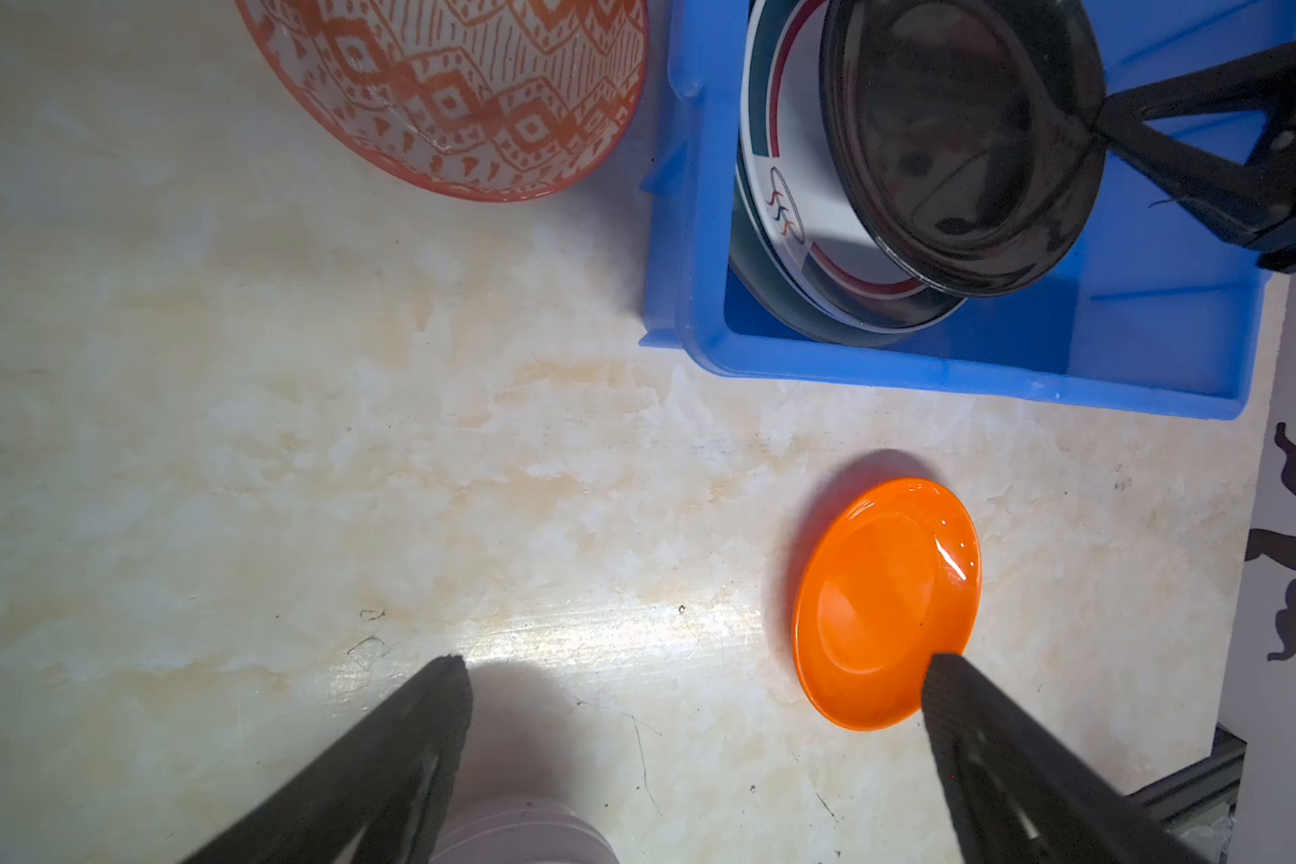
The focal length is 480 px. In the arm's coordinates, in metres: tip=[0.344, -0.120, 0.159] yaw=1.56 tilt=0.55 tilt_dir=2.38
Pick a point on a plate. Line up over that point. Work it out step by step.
Plate: pixel (485, 97)
Spot straight below the gripper: (563, 507)
Offset right in the picture ≈ -0.030 m
Offset up in the picture ≈ 0.162 m
Picture right, in the arm's axes = (cos(yaw), sin(yaw)) = (cos(1.56), sin(1.56)) = (0.011, 1.000)
Picture up, in the arm's axes = (-sin(yaw), cos(yaw)) = (-1.000, 0.011)
Move = offset right × picture right + offset up × picture up = -0.030 × (0.011, 1.000) + 0.162 × (-1.000, 0.011) = (-0.162, -0.028) m
New position = tip + move = (0.344, -0.120) + (-0.162, -0.028) = (0.182, -0.148) m
Distance to move = √((-0.162)² + (-0.028)²) = 0.164 m
Lined up to begin with (within 0.02 m)? 0.164 ≥ 0.02, so no
